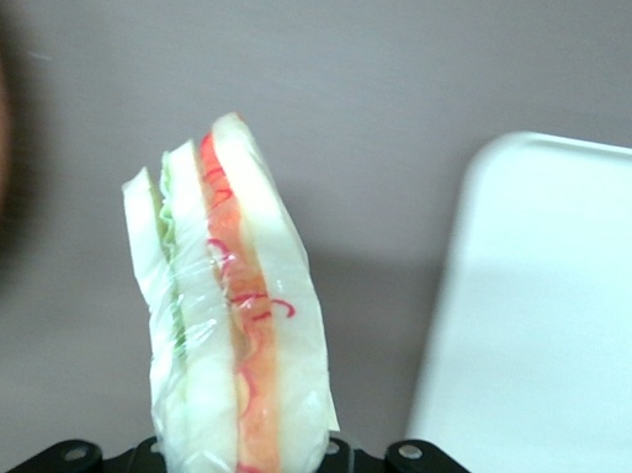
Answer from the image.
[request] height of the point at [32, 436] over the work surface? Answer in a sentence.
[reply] It's 0.0 cm up.
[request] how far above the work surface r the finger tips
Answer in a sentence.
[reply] The drop is 14.5 cm.
